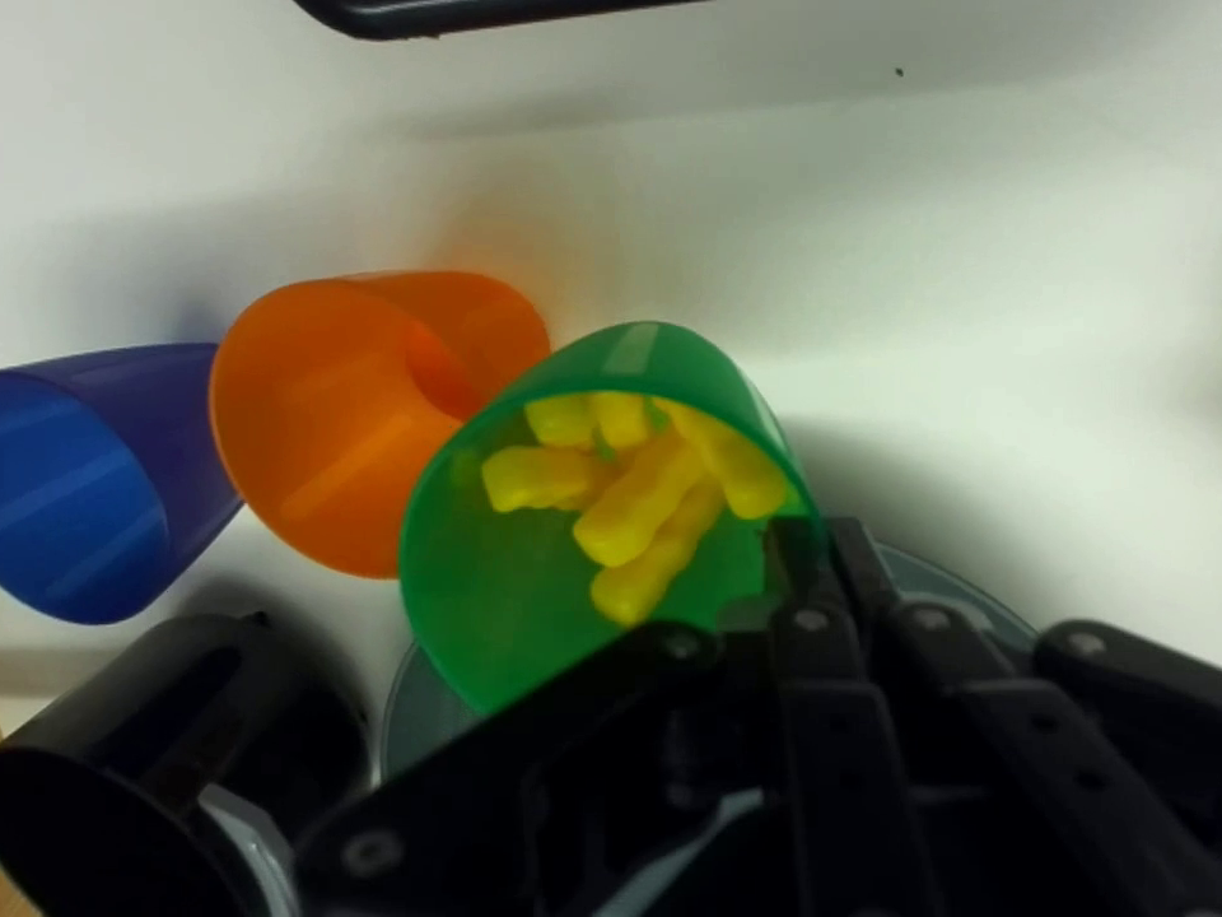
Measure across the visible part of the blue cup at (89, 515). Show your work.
Real size ≈ 8.1 cm
Edges: (65, 356), (106, 624)
Apparent size = √((106 - 65)² + (624 - 356)²) = 271 px
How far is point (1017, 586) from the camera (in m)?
0.296
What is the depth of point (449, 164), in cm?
28.2
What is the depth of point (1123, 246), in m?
0.250
